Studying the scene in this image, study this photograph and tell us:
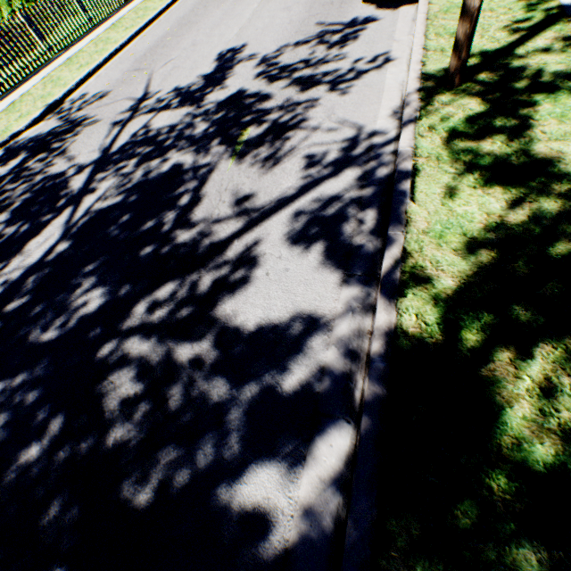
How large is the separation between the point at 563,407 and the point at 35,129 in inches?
419

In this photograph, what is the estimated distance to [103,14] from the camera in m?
11.9

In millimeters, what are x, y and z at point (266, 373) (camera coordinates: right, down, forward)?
(-171, 785, 2549)

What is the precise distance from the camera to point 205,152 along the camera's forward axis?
15.5 feet

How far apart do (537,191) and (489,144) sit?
847 mm

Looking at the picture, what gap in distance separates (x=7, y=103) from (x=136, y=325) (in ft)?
33.8

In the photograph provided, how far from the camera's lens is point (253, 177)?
407 centimetres

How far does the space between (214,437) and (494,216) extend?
3.24 m

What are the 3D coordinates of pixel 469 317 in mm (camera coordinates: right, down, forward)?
(1482, 255, 2297)

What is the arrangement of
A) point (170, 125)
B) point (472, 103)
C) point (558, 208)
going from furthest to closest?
point (170, 125) → point (472, 103) → point (558, 208)

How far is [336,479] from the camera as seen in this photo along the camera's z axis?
6.67ft

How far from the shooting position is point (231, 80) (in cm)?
598

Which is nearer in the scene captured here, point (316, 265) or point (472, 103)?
point (316, 265)

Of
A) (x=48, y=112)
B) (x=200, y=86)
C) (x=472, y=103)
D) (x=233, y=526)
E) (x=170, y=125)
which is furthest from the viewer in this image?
(x=48, y=112)

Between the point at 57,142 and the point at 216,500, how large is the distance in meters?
7.79

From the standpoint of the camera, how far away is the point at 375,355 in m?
2.31

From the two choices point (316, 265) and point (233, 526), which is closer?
point (233, 526)

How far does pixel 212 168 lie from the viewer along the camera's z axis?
4.43 m

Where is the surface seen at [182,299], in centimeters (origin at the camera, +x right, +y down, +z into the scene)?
(-115, 15, 320)

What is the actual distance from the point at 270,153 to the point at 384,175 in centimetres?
177

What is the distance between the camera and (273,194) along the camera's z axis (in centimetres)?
379

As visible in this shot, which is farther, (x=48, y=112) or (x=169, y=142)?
(x=48, y=112)

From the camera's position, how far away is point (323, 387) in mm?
2379
